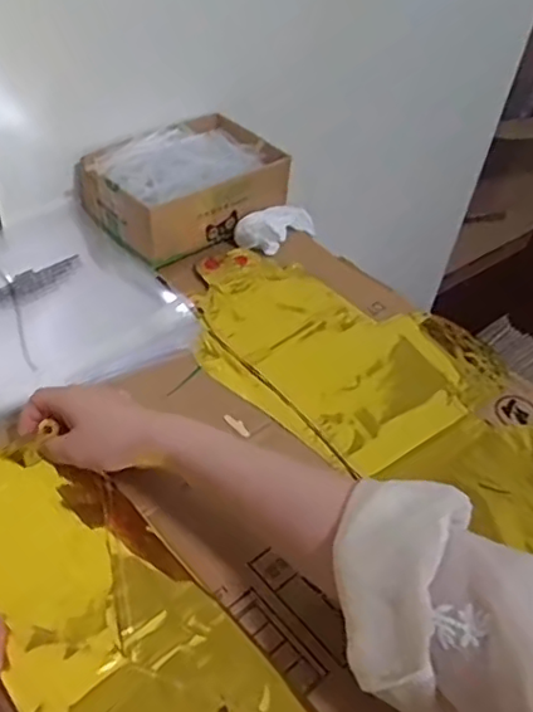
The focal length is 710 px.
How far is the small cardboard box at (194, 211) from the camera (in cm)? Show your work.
Opposite edges: (95, 222), (287, 153)
Actual size ≈ 21.2 cm
Size in the image = √((287 - 95)² + (222 - 153)²) = 204 px
Distance from the camera = focal length · actual size / size in the image = 710 · 21.2 / 204 = 73.8 cm
